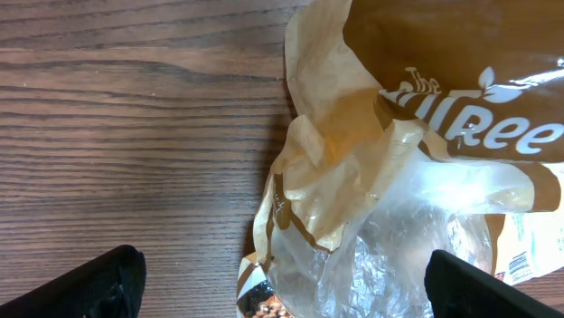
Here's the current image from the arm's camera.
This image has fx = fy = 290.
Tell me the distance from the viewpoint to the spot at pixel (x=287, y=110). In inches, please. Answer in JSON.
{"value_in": 5.6}

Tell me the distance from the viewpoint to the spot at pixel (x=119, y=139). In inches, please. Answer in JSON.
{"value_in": 5.7}

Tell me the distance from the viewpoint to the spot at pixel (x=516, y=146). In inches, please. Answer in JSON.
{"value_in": 2.6}

